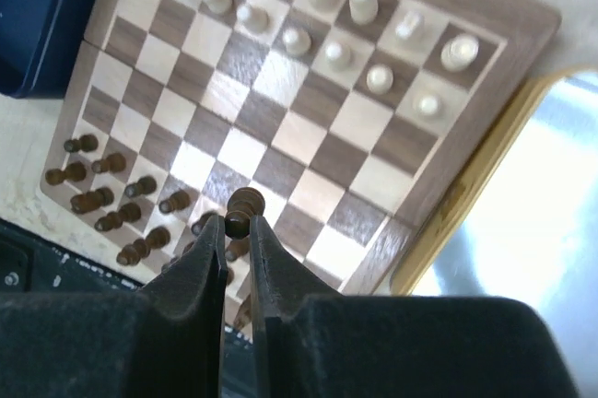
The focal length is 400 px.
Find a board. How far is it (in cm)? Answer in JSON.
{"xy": [225, 114], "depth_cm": 28.9}
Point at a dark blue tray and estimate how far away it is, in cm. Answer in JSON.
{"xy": [3, 17], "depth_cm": 37.1}
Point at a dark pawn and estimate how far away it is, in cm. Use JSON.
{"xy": [144, 186], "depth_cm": 31.2}
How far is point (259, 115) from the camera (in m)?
0.28
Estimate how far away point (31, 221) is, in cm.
40.8
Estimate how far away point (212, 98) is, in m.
0.29
